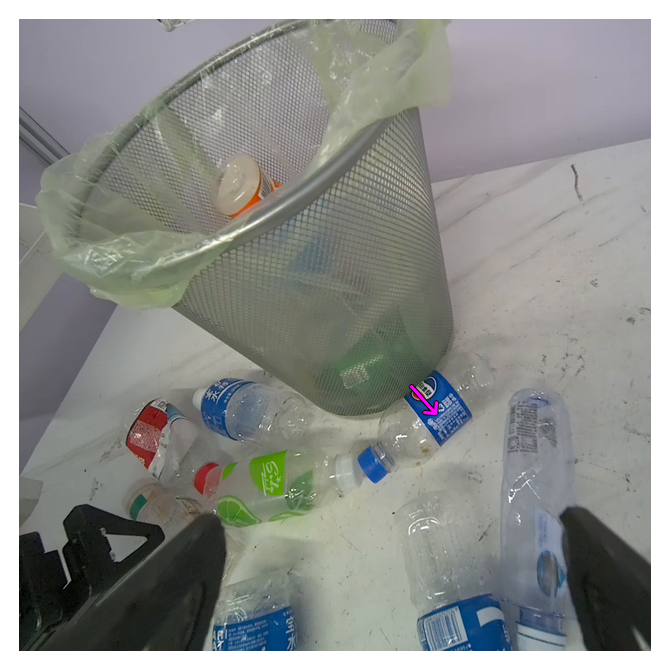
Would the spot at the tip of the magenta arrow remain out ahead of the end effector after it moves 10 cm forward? Yes
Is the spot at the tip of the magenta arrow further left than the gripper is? No
